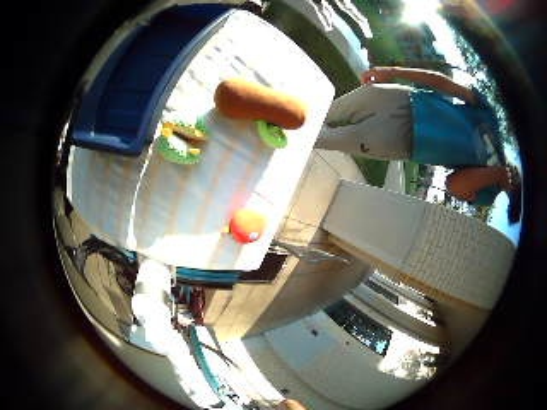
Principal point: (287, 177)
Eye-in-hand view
[INFO] depth of the bench seen at (205, 197): 25.1 cm
[INFO] the point at (253, 86) distance from lens: 18.8 cm
[INFO] the point at (371, 262) distance from lens: 120.0 cm
[INFO] the point at (329, 209) depth: 178.4 cm
[INFO] camera range to the point at (286, 229): 139.2 cm
[INFO] further back: the point at (258, 91) or the point at (308, 132): the point at (308, 132)
[INFO] the point at (361, 199) depth estimate: 149.0 cm
